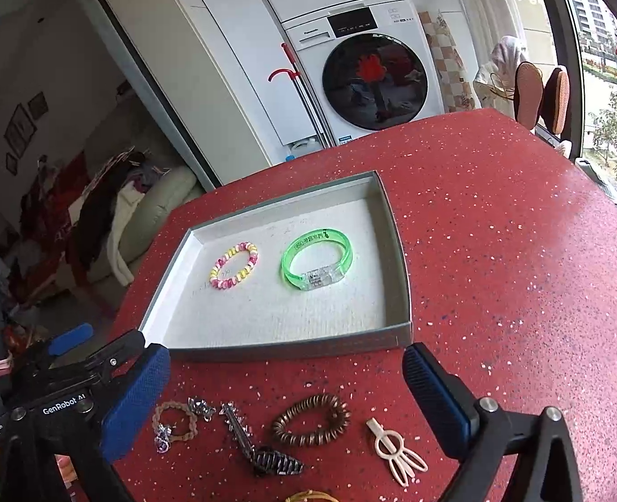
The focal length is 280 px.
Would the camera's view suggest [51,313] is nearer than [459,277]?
No

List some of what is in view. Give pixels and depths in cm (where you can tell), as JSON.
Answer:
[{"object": "dark spiked clip", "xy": [263, 461], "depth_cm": 14.3}, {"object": "charm", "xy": [173, 422], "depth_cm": 21.1}, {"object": "cream hair clip", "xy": [396, 451], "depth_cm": 14.0}, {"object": "brown coil tie", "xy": [310, 420]}, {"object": "grey tray", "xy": [392, 235]}, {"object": "table", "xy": [517, 275], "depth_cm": 19.5}]

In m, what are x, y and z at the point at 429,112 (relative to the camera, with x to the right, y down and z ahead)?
(0.613, -0.688, 1.155)

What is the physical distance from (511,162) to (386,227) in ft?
0.74

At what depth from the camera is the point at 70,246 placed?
38.58 inches

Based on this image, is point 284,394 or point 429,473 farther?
point 284,394

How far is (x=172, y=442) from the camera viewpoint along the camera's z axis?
19.2 centimetres

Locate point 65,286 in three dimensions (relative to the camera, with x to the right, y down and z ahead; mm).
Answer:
(-1348, 177, 1090)

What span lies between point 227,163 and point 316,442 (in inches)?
46.26

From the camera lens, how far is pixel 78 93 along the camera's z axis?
1.43 metres

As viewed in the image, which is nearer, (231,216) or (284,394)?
(284,394)

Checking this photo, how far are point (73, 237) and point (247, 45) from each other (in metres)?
1.23

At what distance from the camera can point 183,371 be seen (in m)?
0.25

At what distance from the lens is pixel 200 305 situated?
31.5 cm

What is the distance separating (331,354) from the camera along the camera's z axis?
0.21 m

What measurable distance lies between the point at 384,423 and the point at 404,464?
0.117 ft

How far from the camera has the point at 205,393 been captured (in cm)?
22.7

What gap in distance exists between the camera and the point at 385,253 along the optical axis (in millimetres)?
269
